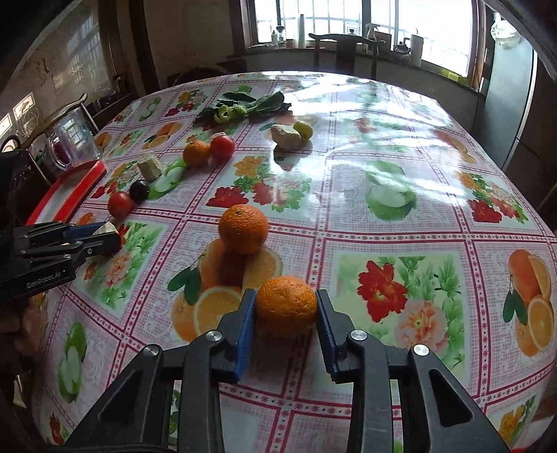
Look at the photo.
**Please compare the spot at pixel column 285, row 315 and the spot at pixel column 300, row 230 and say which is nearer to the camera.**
the spot at pixel column 285, row 315

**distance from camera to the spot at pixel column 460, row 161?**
19.5 cm

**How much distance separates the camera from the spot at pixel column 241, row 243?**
14.3 cm

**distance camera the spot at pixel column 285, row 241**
16.4 cm

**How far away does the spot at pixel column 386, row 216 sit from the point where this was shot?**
16.2 cm

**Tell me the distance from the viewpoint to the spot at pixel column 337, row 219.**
17.2 cm

